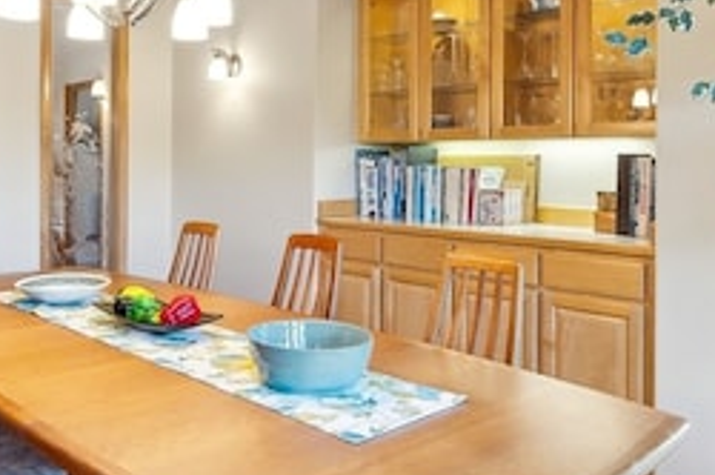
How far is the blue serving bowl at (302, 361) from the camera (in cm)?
153.8
